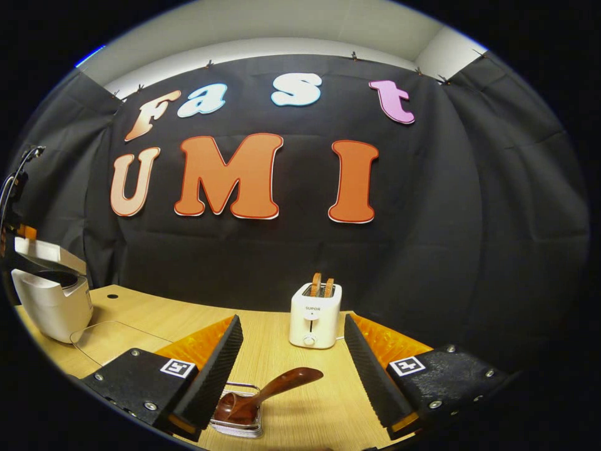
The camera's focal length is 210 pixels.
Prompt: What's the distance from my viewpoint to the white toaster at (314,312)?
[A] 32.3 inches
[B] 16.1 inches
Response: B

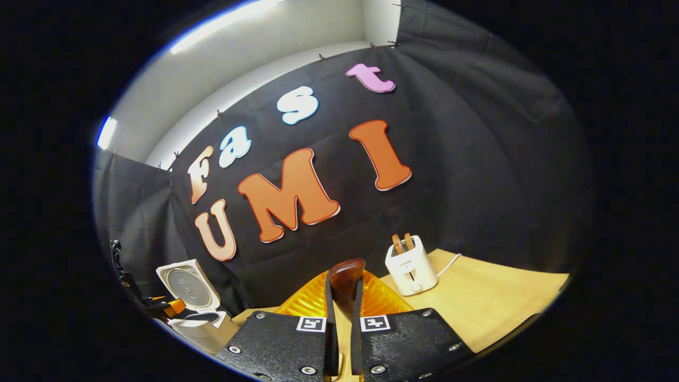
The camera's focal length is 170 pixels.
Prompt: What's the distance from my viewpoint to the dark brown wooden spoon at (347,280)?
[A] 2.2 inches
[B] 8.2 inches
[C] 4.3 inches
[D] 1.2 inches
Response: C

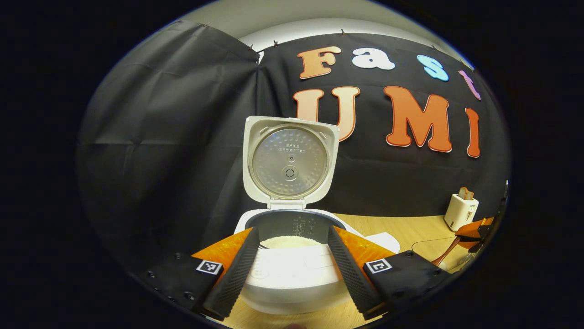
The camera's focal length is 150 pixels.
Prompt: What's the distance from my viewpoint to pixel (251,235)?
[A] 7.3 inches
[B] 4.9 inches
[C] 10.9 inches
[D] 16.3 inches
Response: B

